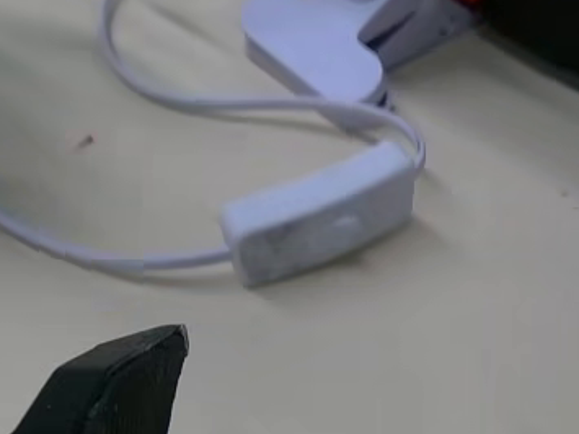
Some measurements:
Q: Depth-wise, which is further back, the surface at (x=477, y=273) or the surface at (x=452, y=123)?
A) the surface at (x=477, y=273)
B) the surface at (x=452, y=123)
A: B
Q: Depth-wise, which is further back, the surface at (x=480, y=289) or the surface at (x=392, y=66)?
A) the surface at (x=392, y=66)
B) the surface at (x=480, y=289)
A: A
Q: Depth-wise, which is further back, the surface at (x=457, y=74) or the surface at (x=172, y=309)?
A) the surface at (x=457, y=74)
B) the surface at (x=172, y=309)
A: A
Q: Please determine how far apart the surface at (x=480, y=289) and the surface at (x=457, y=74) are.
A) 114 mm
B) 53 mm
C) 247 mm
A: A
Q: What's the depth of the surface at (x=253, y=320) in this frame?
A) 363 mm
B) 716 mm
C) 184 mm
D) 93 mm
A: C
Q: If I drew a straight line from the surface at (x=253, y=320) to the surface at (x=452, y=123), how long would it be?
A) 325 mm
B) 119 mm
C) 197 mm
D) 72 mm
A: B
